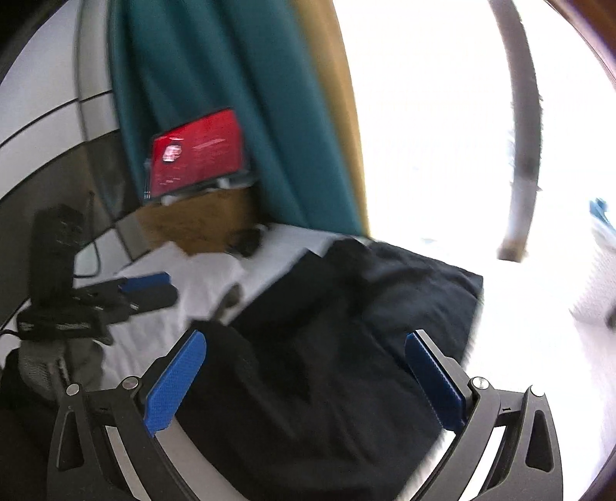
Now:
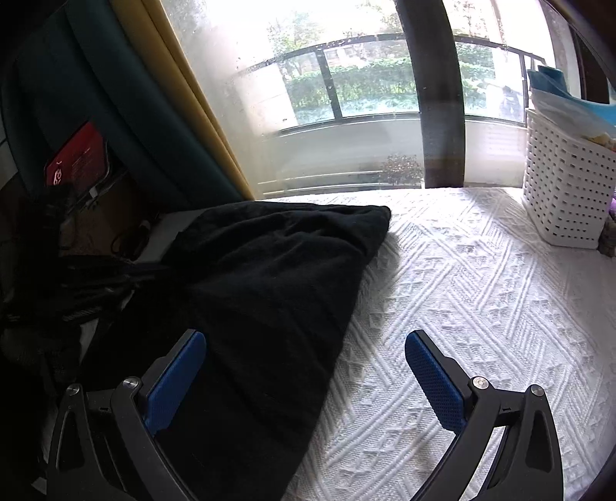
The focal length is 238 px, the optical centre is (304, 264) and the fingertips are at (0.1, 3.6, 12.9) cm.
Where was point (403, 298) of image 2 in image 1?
[481, 347]
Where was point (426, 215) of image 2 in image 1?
[503, 284]
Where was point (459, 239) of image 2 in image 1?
[522, 309]
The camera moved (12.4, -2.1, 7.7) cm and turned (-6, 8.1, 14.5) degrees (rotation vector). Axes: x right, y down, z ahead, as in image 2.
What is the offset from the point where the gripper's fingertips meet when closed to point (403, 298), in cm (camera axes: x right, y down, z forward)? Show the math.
Same point in image 1: (481, 347)
Lens distortion: too large to triangulate
Depth by eye ≈ 17.4 cm
Right of the camera ≈ 7.8 cm
Down from the camera ≈ 2.6 cm
Offset = (right, down, depth) - fingertips = (7.8, 2.6, 17.4) - (0.1, 3.6, 12.9) = (7.7, -1.0, 4.5) cm
If I closed now, would that point be between the fingertips? no
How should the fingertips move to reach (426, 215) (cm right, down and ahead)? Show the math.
Same point in image 1: (503, 284)
Lens distortion: too large to triangulate
Depth by eye ≈ 22.9 cm
Right of the camera ≈ 13.1 cm
Down from the camera ≈ -5.4 cm
Offset = (right, down, depth) - fingertips = (13.1, -5.4, 22.9) - (0.1, 3.6, 12.9) = (13.0, -9.0, 10.0) cm
If I closed now, would that point be between the fingertips? no
